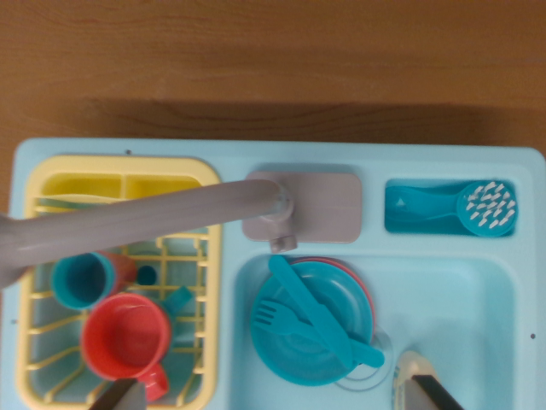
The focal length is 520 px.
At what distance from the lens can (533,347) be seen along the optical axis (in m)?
0.369

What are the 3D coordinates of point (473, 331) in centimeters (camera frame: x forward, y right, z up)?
(42.8, 16.1, -9.9)

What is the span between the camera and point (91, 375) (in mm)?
407

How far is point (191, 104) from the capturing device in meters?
0.485

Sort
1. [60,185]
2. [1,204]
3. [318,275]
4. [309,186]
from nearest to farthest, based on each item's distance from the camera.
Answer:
1. [309,186]
2. [60,185]
3. [318,275]
4. [1,204]

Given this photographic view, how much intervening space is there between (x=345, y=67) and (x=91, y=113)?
239 mm

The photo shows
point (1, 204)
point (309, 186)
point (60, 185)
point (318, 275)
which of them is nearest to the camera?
point (309, 186)

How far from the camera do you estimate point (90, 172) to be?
37.8 centimetres

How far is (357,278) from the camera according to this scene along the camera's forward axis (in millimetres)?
424

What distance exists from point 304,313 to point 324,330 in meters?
0.020

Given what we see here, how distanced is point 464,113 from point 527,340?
0.685 ft

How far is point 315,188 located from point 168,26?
24.2 centimetres

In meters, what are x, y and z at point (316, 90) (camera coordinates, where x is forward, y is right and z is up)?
(0.482, 0.037, 0.110)

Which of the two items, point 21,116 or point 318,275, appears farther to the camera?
point 21,116

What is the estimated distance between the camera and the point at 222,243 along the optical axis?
0.374 metres

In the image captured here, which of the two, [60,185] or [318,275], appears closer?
[60,185]

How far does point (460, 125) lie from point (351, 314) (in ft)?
0.656

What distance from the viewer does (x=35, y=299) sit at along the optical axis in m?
0.375

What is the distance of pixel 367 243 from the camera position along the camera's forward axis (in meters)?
0.373

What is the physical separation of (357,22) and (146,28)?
196 mm

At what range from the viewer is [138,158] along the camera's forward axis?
1.233ft

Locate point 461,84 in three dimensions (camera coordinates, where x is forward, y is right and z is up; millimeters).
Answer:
(478, 169, 115)
